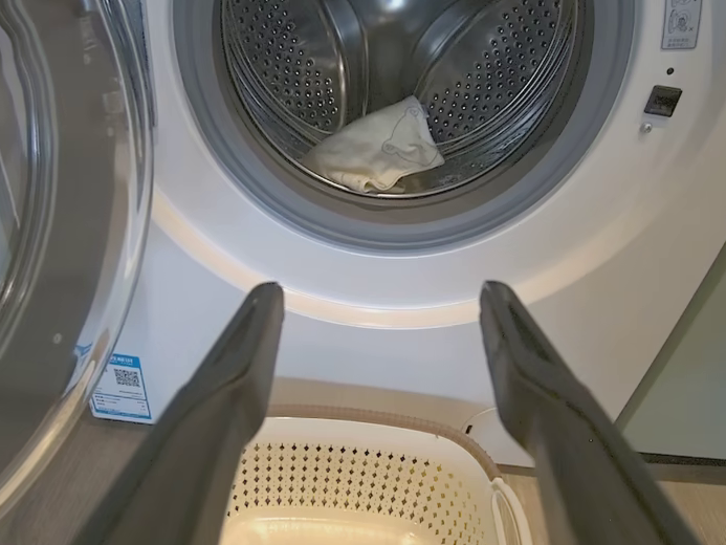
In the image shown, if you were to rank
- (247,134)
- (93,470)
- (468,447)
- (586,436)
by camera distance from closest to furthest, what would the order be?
(586,436) → (247,134) → (468,447) → (93,470)

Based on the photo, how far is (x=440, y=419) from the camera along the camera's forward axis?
0.587 metres

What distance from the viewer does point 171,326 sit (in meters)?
0.523

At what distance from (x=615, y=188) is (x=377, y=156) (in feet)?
0.797

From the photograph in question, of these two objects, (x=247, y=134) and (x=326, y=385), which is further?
(x=326, y=385)

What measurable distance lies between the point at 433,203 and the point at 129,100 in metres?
0.285

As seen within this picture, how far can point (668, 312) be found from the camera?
18.30 inches

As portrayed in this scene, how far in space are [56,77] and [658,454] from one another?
703mm

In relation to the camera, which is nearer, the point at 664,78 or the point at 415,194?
the point at 664,78

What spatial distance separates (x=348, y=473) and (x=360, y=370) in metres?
0.114

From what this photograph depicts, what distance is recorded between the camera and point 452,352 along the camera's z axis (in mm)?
519

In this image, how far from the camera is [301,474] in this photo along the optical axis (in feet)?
1.864

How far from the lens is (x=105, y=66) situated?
9.26 inches

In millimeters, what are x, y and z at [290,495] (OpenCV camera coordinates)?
(-77, 239, 581)

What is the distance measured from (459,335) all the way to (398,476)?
0.563 ft

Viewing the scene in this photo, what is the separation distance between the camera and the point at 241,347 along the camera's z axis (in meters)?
0.090

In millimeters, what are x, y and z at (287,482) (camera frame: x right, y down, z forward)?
(-80, 222, 572)

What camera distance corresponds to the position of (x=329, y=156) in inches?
22.06

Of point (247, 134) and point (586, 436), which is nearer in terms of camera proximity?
point (586, 436)

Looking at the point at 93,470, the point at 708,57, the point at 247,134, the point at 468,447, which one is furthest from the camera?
the point at 93,470

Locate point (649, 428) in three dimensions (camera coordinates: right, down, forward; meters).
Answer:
(0.317, 0.173, 0.573)

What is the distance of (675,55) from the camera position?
33.8cm

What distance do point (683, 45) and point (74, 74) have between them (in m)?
0.381
